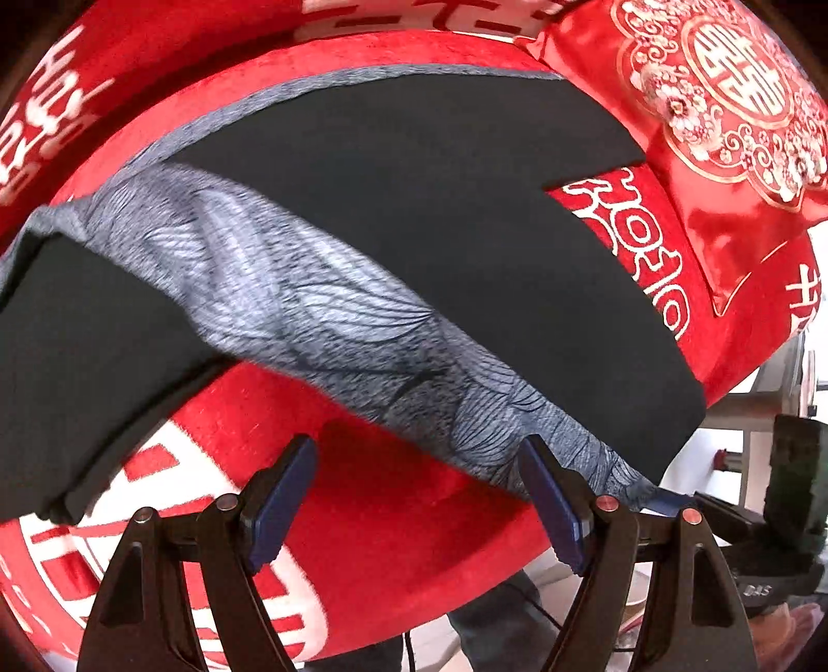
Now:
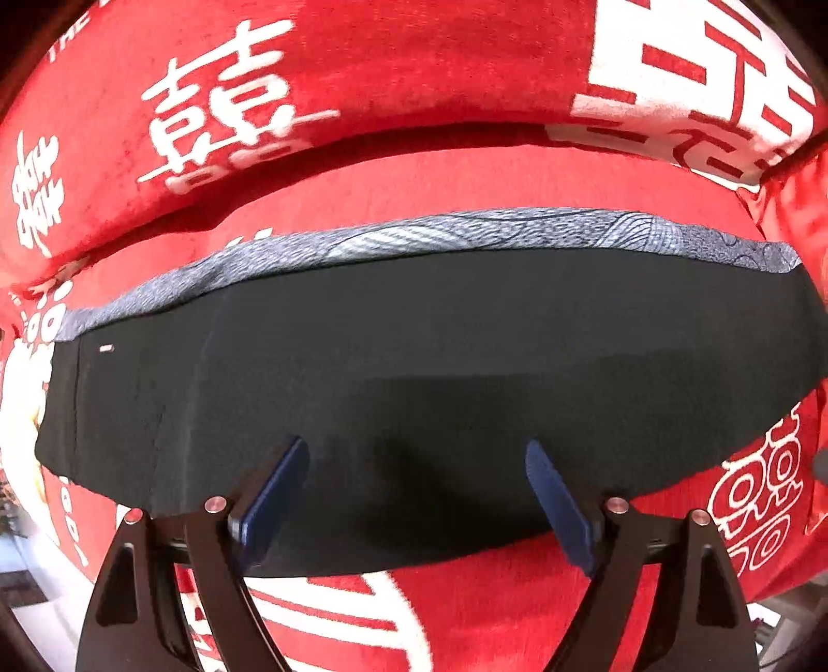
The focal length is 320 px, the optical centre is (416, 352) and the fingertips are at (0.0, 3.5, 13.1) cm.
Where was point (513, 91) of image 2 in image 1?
[247, 10]
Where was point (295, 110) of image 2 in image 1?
[83, 91]
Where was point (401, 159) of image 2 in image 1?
[168, 97]
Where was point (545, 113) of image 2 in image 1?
[280, 19]
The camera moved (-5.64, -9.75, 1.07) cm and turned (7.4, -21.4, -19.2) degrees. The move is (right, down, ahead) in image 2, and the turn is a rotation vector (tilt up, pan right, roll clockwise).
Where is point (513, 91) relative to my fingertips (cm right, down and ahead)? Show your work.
In image 1: (247, 10)
Lens distortion: too large to triangulate
Estimated depth ≈ 16.3 cm
Right of the camera ≈ 6.8 cm
Down from the camera ≈ -18.5 cm
From the fingertips = (right, down, depth) - fingertips = (6.8, -18.5, 16.3) - (0.0, 3.5, 13.1) = (6.8, -22.0, 3.2) cm
Between the fingers? no
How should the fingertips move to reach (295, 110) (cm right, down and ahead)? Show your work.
In image 1: (83, 91)
Lens distortion: too large to triangulate
Estimated depth ≈ 16.9 cm
Right of the camera ≈ -8.7 cm
Down from the camera ≈ -17.3 cm
From the fingertips = (right, down, depth) - fingertips = (-8.7, -17.3, 16.9) - (0.0, 3.5, 13.1) = (-8.7, -20.8, 3.8) cm
Between the fingers? no
